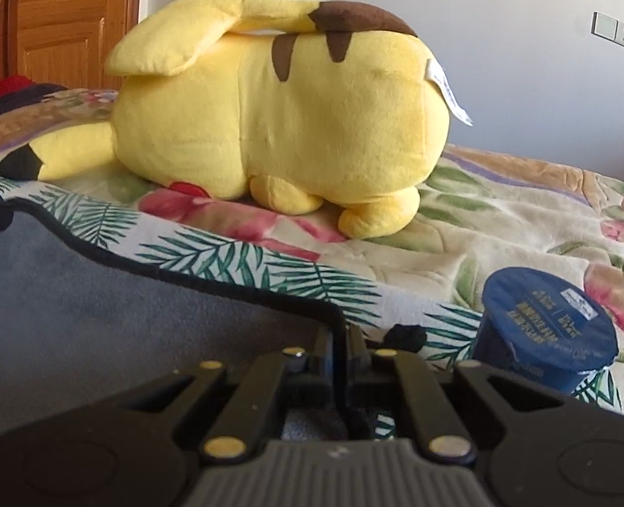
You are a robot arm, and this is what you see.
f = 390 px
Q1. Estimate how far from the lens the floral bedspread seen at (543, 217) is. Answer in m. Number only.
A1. 0.411

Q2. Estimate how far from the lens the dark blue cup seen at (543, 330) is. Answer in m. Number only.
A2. 0.129

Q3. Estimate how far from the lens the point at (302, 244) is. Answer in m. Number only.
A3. 0.329

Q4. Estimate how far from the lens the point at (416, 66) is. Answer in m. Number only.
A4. 0.297

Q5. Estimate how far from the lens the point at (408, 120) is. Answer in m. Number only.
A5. 0.299

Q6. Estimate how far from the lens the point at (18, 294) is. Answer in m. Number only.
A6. 0.177

